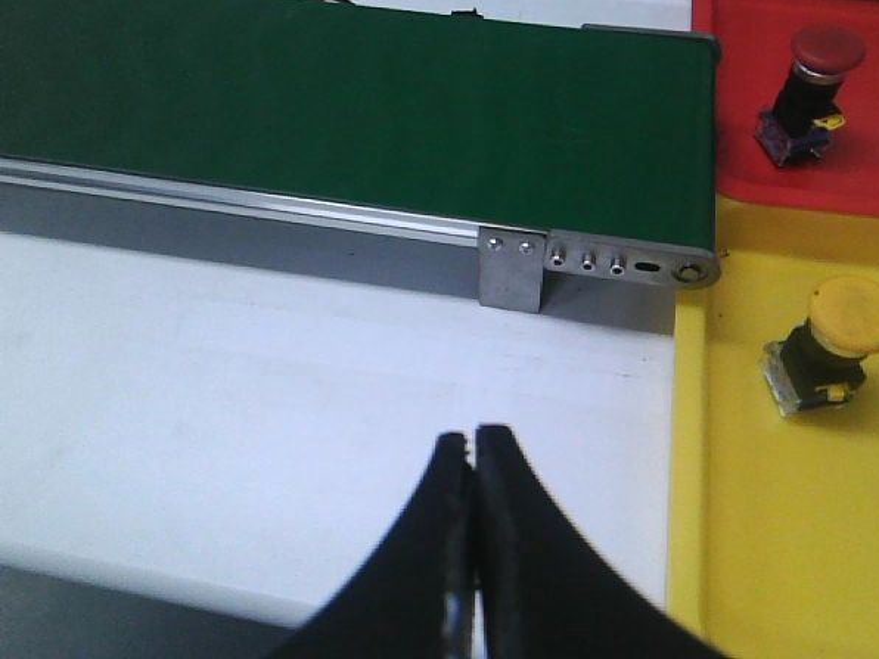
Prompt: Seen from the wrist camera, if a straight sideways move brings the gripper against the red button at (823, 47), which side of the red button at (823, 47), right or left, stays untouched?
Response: right

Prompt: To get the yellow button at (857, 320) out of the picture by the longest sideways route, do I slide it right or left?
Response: left

